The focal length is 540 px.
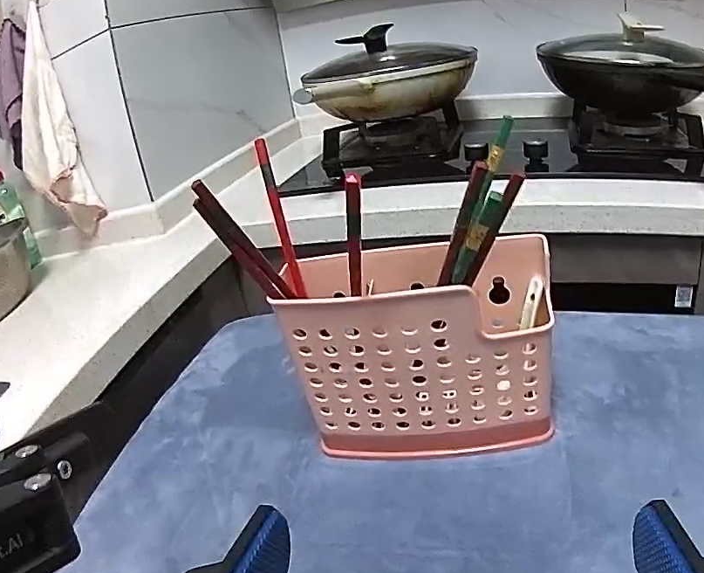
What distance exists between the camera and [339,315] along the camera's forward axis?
34.8 centimetres

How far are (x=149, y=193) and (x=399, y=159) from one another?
0.425 metres

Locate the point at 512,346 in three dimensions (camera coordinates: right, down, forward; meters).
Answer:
(0.104, 0.038, 0.339)

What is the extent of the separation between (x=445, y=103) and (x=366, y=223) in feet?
1.126

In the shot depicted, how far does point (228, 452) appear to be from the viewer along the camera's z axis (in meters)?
0.453

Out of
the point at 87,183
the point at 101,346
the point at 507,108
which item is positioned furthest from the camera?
the point at 507,108

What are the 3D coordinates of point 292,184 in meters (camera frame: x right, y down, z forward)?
(-0.104, -0.174, 0.913)

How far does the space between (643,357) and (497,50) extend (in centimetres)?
90.1

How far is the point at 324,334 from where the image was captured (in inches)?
14.28

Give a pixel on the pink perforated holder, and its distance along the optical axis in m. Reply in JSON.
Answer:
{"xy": [415, 364], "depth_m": 0.359}

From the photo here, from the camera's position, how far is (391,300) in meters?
0.332

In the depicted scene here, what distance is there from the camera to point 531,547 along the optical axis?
30.2cm

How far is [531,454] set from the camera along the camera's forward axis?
37.1 centimetres

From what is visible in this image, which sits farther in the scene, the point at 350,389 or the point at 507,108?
the point at 507,108

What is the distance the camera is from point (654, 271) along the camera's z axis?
0.651m

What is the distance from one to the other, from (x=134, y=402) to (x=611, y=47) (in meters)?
0.885

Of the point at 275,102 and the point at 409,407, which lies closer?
the point at 409,407

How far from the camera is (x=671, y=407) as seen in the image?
0.372 m
